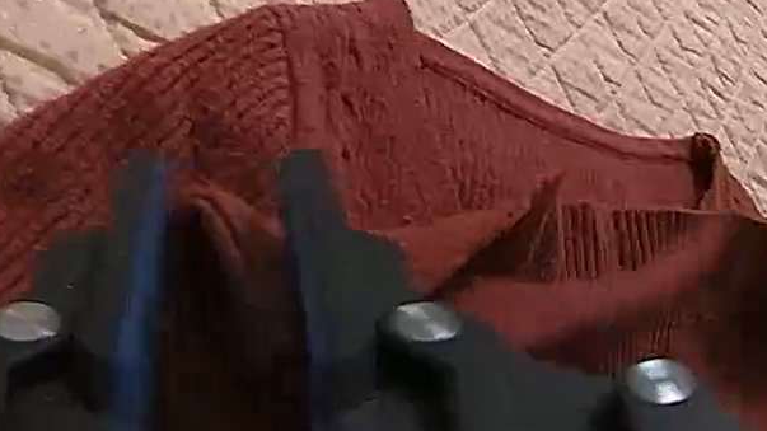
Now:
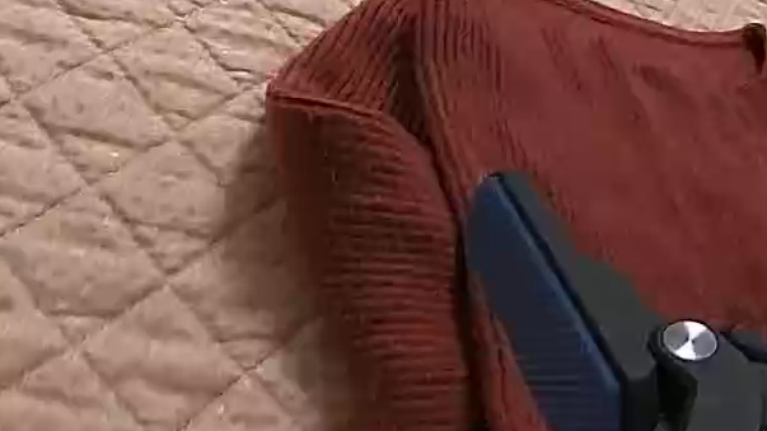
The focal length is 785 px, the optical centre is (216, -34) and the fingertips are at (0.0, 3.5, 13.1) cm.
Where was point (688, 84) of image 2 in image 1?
[607, 219]
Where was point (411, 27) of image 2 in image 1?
[202, 120]
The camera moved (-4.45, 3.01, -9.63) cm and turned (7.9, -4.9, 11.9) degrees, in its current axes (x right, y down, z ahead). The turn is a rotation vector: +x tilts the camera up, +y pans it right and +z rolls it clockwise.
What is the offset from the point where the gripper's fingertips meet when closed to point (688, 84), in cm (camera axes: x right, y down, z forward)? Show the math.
In image 1: (607, 219)
Lens distortion: significant, but it mostly cancels in the depth
Corrected for the turn = (607, 219) rotated by (-7.9, 4.9, -11.9) degrees = (779, 256)
Parallax in y = 256 - 84 = 172 px
Pixels from centre = 256 - (-34) = 290 px
Depth = (focal length · move down - pixels from centre · move ahead) / parallax = (785 · 3.01 - 290 · (-9.63)) / 172 = (2362.85 - (-2792.7)) / 172 = 5155.55 / 172 = 30.0 cm
Right of the camera ≈ 21.0 cm
Down from the camera ≈ 5.2 cm
Offset = (right, down, depth) - fingertips = (21.0, 5.2, 30.0) - (0.0, 3.5, 13.1) = (21.0, 1.7, 16.9) cm
Between the fingers? no
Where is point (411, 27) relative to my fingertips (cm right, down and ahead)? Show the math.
In image 1: (202, 120)
Lens distortion: small
Corrected for the turn = (202, 120) rotated by (-7.9, 4.9, -11.9) degrees = (315, 229)
Parallax in y = 229 - 27 = 202 px
Pixels from centre = 229 - (-34) = 263 px
Depth = (focal length · move down - pixels from centre · move ahead) / parallax = (785 · 3.01 - 263 · (-9.63)) / 202 = (2362.85 - (-2532.69)) / 202 = 4895.54 / 202 = 24.2 cm
Right of the camera ≈ 6.2 cm
Down from the camera ≈ 1.9 cm
Offset = (right, down, depth) - fingertips = (6.2, 1.9, 24.2) - (0.0, 3.5, 13.1) = (6.2, -1.6, 11.1) cm
Between the fingers? no
